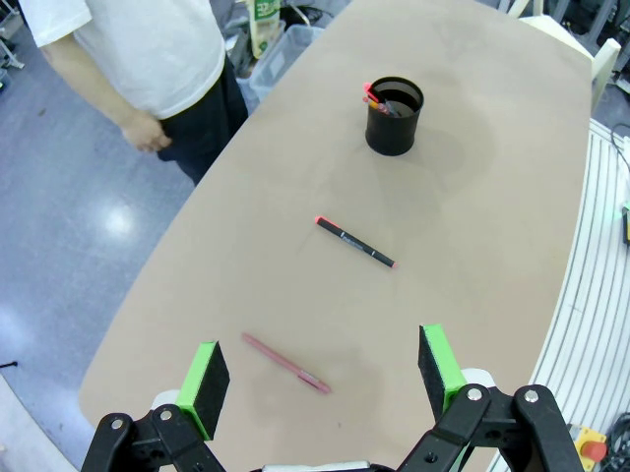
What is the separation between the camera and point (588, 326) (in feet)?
1.823

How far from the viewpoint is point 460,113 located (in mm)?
582

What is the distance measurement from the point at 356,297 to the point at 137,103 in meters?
0.630

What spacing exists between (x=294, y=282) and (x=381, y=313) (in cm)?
13.0

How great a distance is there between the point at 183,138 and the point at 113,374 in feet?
1.929

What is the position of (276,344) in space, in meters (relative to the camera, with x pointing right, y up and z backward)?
(-0.056, -0.143, -0.481)

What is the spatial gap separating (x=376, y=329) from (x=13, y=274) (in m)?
2.325

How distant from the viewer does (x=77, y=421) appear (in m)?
1.350

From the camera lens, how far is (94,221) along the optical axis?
171.0cm

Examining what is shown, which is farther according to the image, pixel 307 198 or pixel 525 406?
pixel 307 198

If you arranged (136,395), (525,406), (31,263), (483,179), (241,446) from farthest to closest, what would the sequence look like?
(31,263) > (483,179) > (136,395) > (241,446) > (525,406)

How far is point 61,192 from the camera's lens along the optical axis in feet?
5.949

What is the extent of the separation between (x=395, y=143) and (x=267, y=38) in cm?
155.4

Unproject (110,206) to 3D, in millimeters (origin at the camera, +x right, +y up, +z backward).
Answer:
(-1127, 197, -1728)

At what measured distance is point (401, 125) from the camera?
48.9 cm

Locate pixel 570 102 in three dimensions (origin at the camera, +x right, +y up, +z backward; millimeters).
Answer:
(535, 294, -576)

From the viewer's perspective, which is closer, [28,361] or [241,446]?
[241,446]

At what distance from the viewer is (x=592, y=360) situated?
0.532m

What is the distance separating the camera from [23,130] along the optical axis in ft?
6.843

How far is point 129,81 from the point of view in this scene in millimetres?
626

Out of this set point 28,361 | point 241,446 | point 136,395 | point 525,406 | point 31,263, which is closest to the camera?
point 525,406

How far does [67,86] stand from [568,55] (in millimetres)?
3142

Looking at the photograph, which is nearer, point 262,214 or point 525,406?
point 525,406
